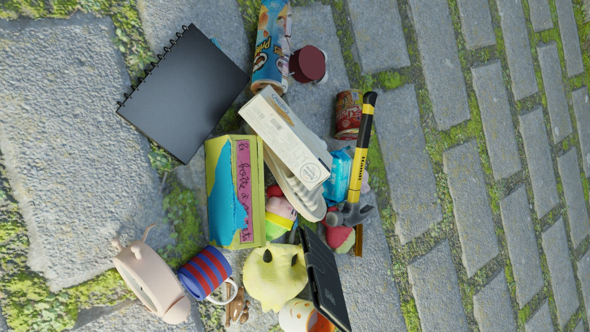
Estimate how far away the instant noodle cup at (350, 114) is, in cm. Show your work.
Opposite edges: (350, 89), (346, 140)
Real size ≈ 13.0 cm
Size in pixels = √((350 − 346)² + (140 − 89)²) = 51 px
Focal length ≈ 420 px
Depth = focal length × real size ÷ size in pixels = 420 × 13.0 ÷ 51 = 107.1 cm
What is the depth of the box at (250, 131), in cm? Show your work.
Opposite edges: (241, 126), (326, 143)
Real size ≈ 19.8 cm
Size in pixels = √((326 − 241)² + (143 − 126)²) = 87 px
Depth = focal length × real size ÷ size in pixels = 420 × 19.8 ÷ 87 = 95.6 cm
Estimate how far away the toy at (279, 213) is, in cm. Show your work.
Opposite edges: (274, 184), (276, 238)
Real size ≈ 12.0 cm
Size in pixels = √((276 − 274)² + (238 − 184)²) = 54 px
Depth = focal length × real size ÷ size in pixels = 420 × 12.0 ÷ 54 = 93.3 cm
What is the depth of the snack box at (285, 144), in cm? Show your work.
Opposite edges: (251, 98), (325, 180)
Real size ≈ 21.9 cm
Size in pixels = √((325 − 251)² + (180 − 98)²) = 110 px
Depth = focal length × real size ÷ size in pixels = 420 × 21.9 ÷ 110 = 83.6 cm
